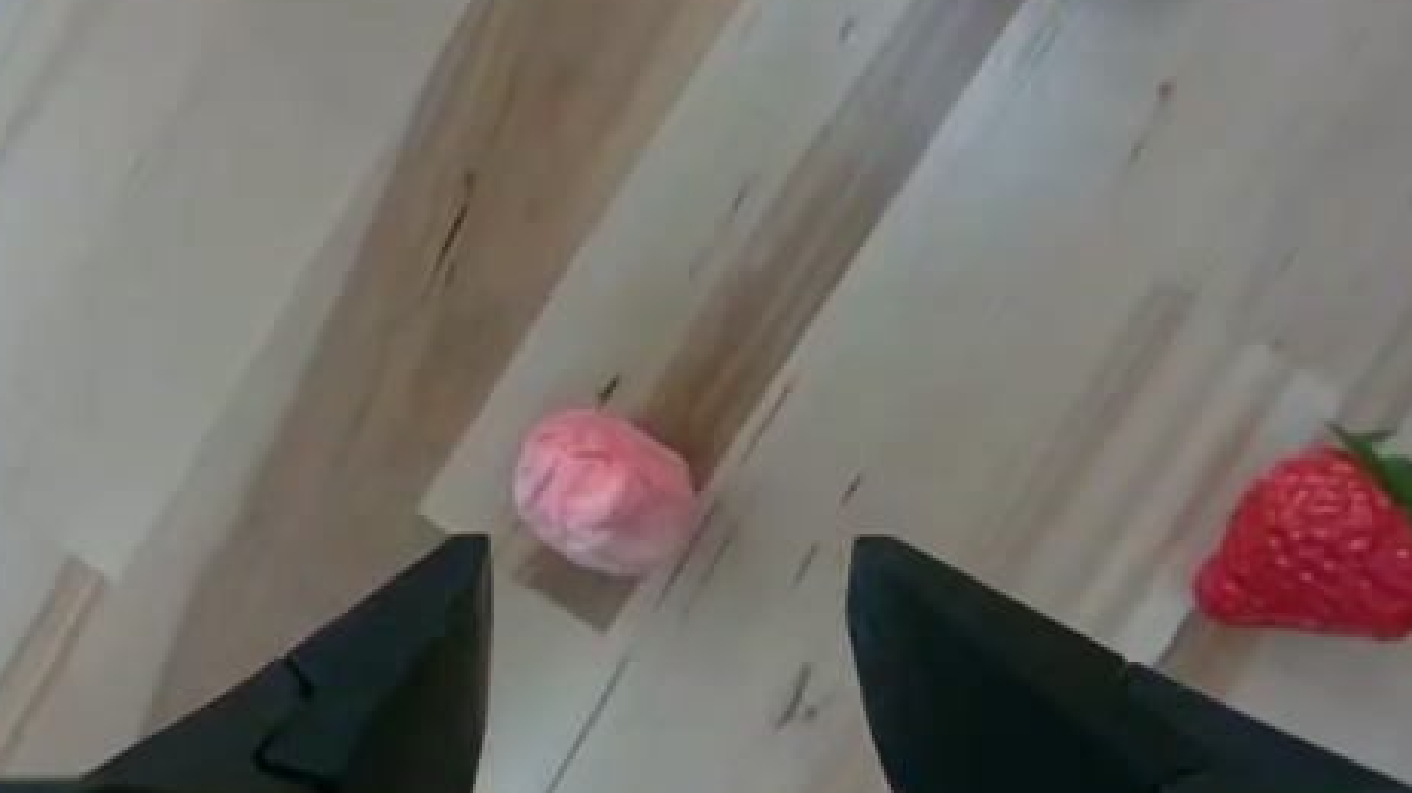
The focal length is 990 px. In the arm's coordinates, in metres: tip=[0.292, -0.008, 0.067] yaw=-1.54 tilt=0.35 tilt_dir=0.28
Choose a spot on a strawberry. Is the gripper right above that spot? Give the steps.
Strawberry: at (1325, 544)
Spot straight below the gripper: (691, 520)
Error right in the image ≈ 0.101 m
Error up in the image ≈ -0.002 m
Image right, in the arm's axes = (cos(yaw), sin(yaw)) = (cos(-1.54), sin(-1.54)) = (0.031, -1.000)
Image up, in the arm's axes = (-sin(yaw), cos(yaw)) = (1.000, 0.031)
Move = error right × image right + error up × image up = 0.101 × (0.031, -1.000) + (-0.002) × (1.000, 0.031) = (0.001, -0.101) m
Target = tip + move = (0.292, -0.008) + (0.001, -0.101) = (0.293, -0.109) m
Distance to move = √(0.001² + (-0.101)²) = 0.101 m
Lined up (within 0.02 m)? 0.101 ≥ 0.02, so no
